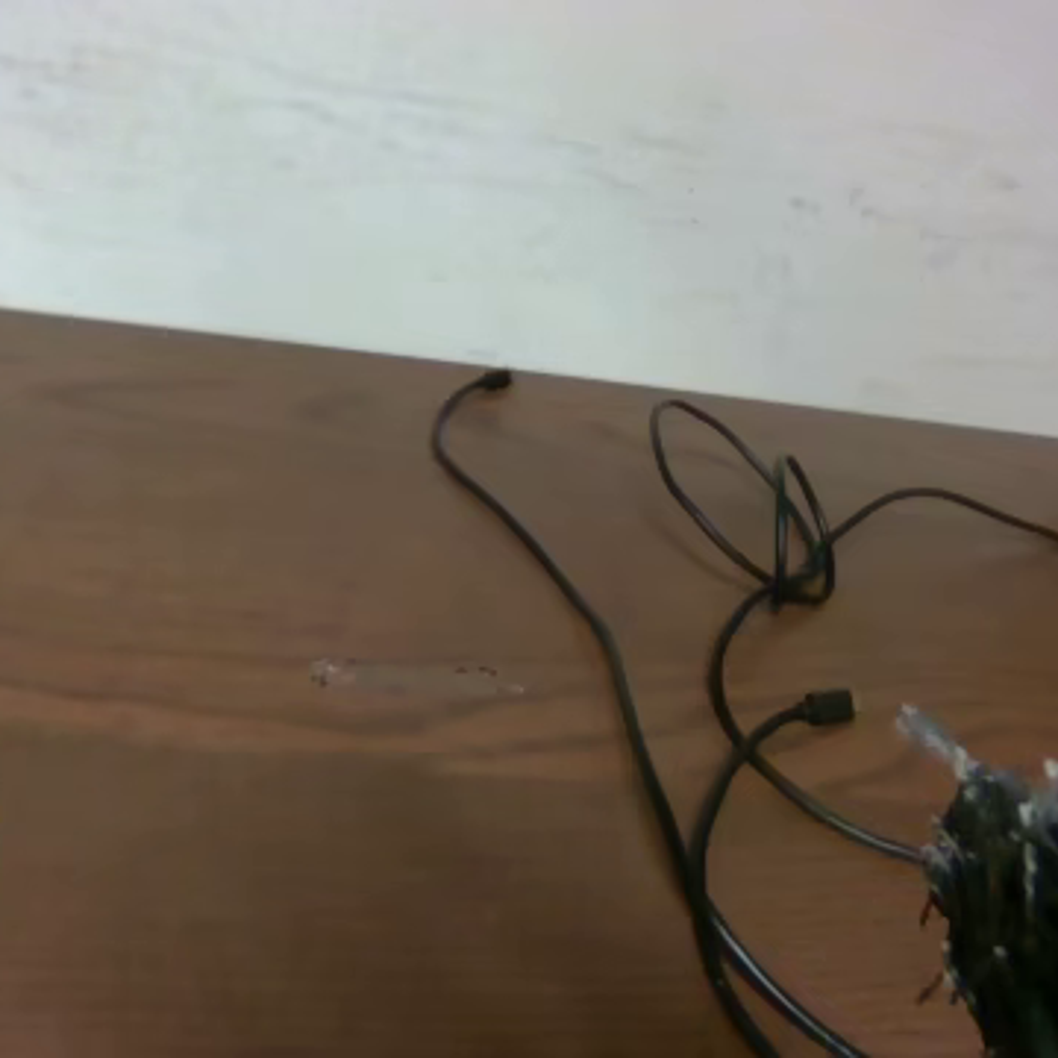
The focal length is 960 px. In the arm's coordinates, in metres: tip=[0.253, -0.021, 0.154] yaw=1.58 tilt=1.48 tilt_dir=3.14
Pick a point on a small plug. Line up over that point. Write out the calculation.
Small plug: at (824, 703)
Where the gripper would land: below the image
Error right in the image ≈ 0.173 m
Error up in the image ≈ 0.232 m
Image right, in the arm's axes = (cos(yaw), sin(yaw)) = (cos(1.58), sin(1.58)) = (-0.009, 1.000)
Image up, in the arm's axes = (-sin(yaw), cos(yaw)) = (-1.000, -0.009)
Move = error right * image right + error up * image up = 0.173 * (-0.009, 1.000) + 0.232 * (-1.000, -0.009) = (-0.234, 0.171) m
Target = tip + move = (0.253, -0.021) + (-0.234, 0.171) = (0.019, 0.150) m
Distance to move = sqrt((-0.234)^2 + 0.171^2) = 0.290 m
Already lined up (within 0.02 m)? 0.290 >= 0.02, so no
